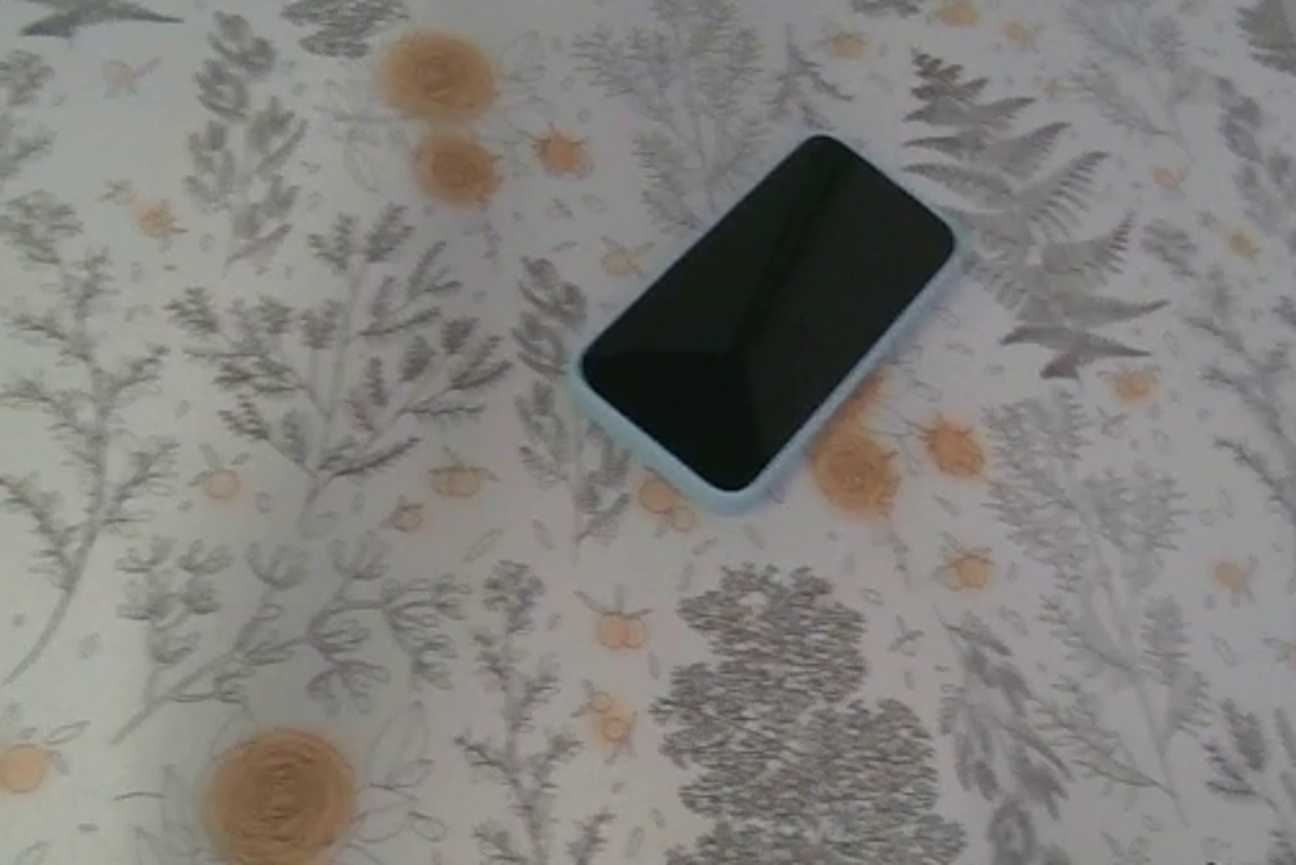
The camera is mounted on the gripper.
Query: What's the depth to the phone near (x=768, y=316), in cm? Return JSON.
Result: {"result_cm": 37.4}
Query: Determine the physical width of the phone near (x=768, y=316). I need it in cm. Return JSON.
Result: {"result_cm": 7.4}
